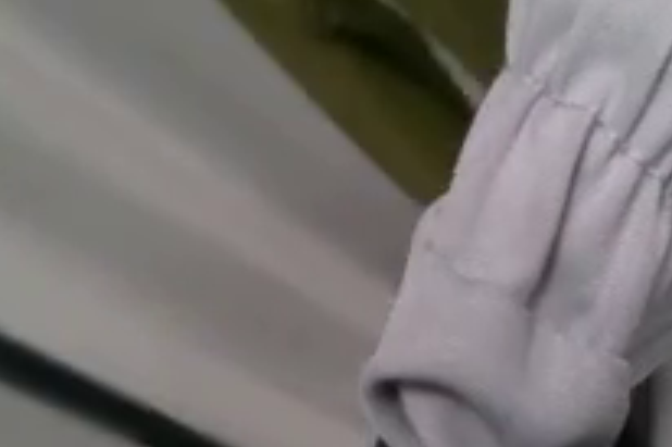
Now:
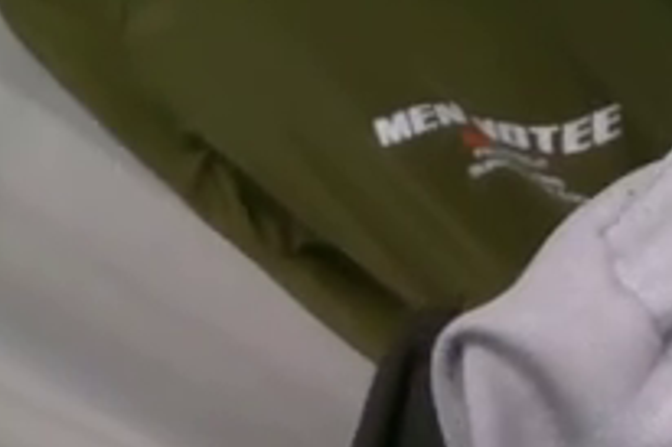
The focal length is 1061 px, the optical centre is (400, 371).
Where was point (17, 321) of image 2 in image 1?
[61, 8]
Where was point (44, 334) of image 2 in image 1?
[88, 26]
